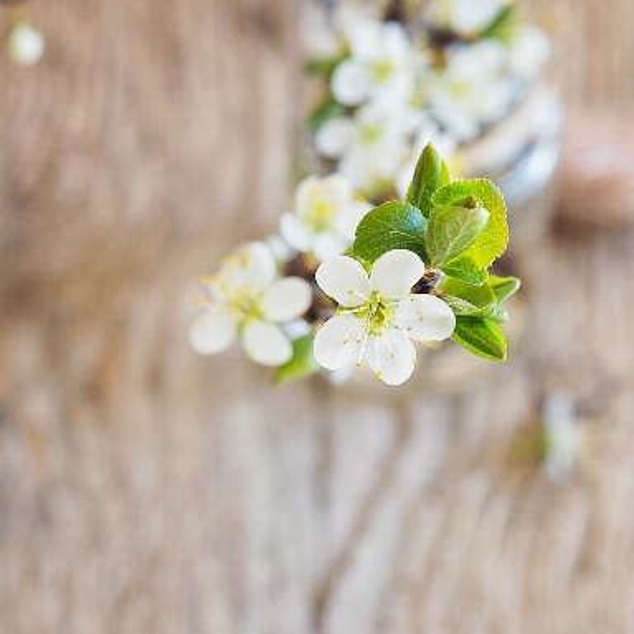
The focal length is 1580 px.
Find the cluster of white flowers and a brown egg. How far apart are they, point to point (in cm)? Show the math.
Cluster of white flowers: at (423, 81), depth ≈ 41.8 cm
Brown egg: at (616, 170), depth ≈ 50.5 cm
Offset across the image ≈ 6.5 cm
Depth offset = 50.5 − 41.8 = 8.7 cm
Total distance = √(offset across the image² + depth offset²) = √(6.5² + 8.7²) = 10.9 cm
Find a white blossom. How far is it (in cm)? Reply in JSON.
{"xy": [378, 314], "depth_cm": 29.6}
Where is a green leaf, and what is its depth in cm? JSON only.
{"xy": [494, 220], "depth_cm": 28.8}
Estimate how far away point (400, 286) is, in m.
0.285
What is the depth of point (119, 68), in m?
0.545
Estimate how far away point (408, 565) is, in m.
0.476
